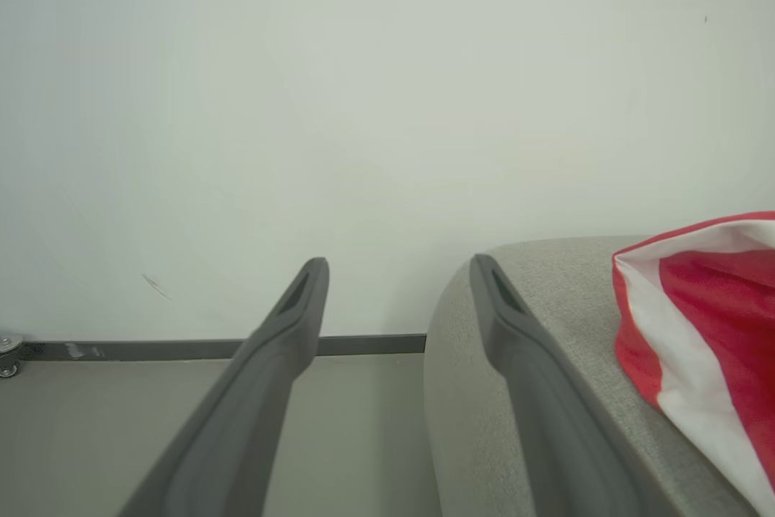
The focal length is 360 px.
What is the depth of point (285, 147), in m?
0.554
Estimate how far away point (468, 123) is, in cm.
54.1
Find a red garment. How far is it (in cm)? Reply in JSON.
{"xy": [729, 286], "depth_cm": 19.4}
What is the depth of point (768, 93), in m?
0.515
